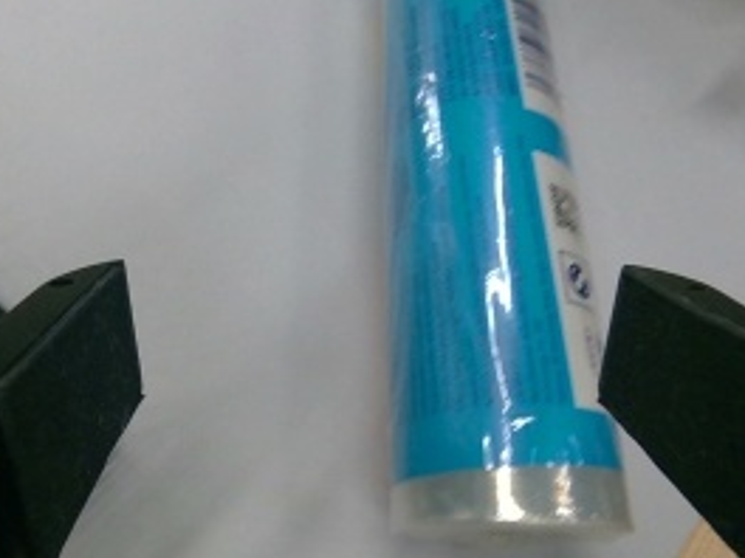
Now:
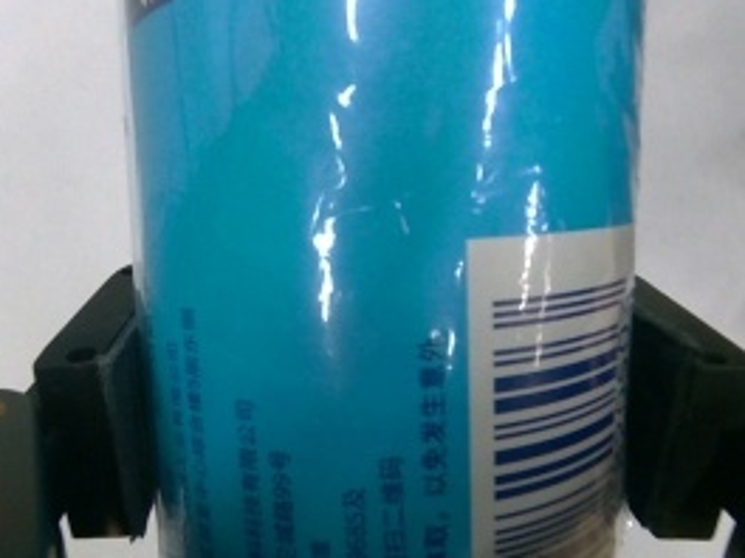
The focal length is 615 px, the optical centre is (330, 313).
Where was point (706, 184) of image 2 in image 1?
[666, 10]
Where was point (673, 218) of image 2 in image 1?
[634, 29]
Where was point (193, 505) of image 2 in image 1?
on the gripper
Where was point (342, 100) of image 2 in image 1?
out of view
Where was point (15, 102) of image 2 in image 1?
out of view
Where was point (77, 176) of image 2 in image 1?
out of view
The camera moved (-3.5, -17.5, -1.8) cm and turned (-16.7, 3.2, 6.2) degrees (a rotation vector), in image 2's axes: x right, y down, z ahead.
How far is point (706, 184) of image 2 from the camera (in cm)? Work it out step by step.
Match in image 1: (666, 10)
Lens distortion: small
With the camera's turn undone = (666, 10) rotated by (16.7, -3.2, -6.2) degrees = (642, -287)
Parallax in y = -287 − 184 = -471 px
Pixels from centre = -287 − 313 = -600 px
Depth = (focal length × move down − pixels from centre × move ahead) / parallax = (615 × (-17.5) − (-600) × (-1.8)) / (-471) = (-10762.5 − 1080) / (-471) = -11842.5 / (-471) = 25.1 cm
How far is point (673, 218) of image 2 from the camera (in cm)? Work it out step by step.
Match in image 1: (634, 29)
Lens distortion: small
With the camera's turn undone = (634, 29) rotated by (16.7, -3.2, -6.2) degrees = (604, -257)
Parallax in y = -257 − 218 = -475 px
Pixels from centre = -257 − 313 = -570 px
Depth = (focal length × move down − pixels from centre × move ahead) / parallax = (615 × (-17.5) − (-570) × (-1.8)) / (-475) = (-10762.5 − 1026) / (-475) = -11788.5 / (-475) = 24.8 cm
